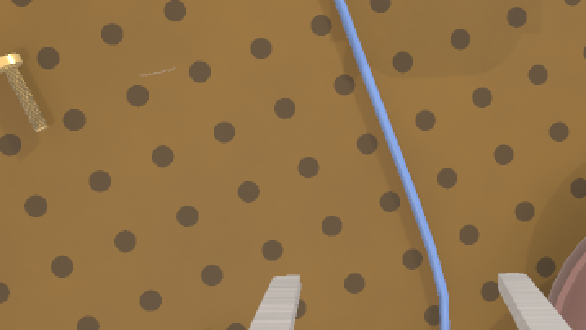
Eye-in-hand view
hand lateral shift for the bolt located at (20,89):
left by 6 in
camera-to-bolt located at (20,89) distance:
9 in
